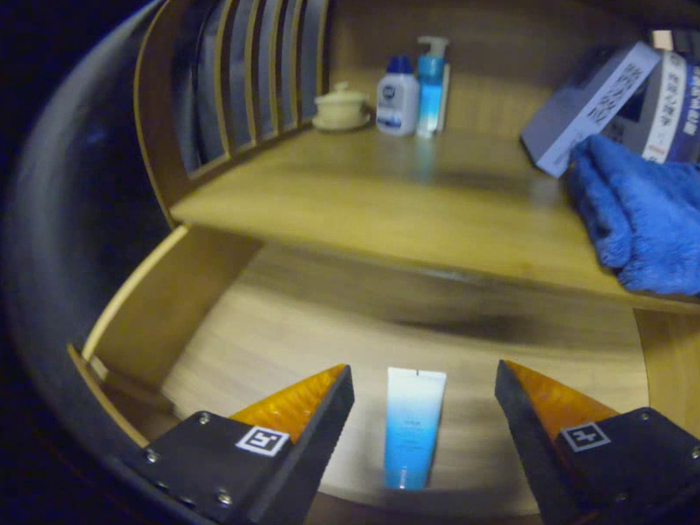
* **camera depth of the drawer at (229, 322):** 30.9 cm
* **camera depth of the point at (440, 289):** 31.9 cm
* **camera depth of the point at (380, 128):** 38.6 cm
* **camera depth of the point at (535, 382):** 9.6 cm
* **camera depth of the point at (473, 126):** 39.0 cm
